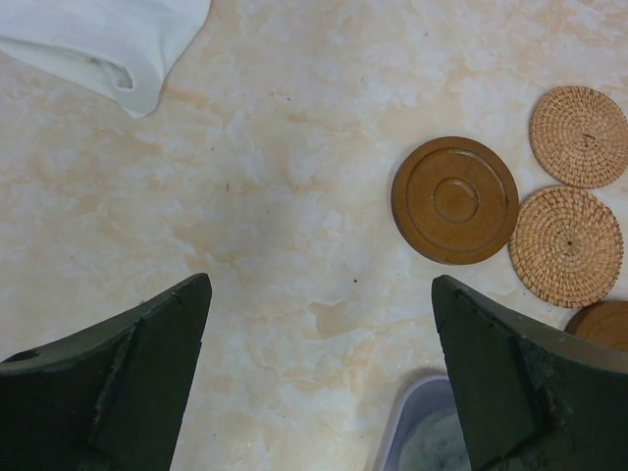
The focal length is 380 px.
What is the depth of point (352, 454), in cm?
29.4
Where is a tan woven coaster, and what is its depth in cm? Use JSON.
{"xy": [579, 128], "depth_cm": 34.9}
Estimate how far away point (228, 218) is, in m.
0.307
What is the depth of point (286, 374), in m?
0.297
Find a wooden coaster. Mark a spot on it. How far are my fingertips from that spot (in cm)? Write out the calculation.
Where the fingertips would meet: at (321, 285), depth ≈ 14.9 cm
Wooden coaster: at (454, 201), depth ≈ 32.5 cm
Ahead = object depth - fingertip depth = 32.5 - 14.9 = 17.6 cm
Right of the fingertips ≈ 11.4 cm
Down from the fingertips ≈ -4.8 cm
Straight-line distance = sqrt(ahead^2 + right^2 + down^2) = sqrt(17.6^2 + 11.4^2 + (-4.8)^2) = 21.5 cm
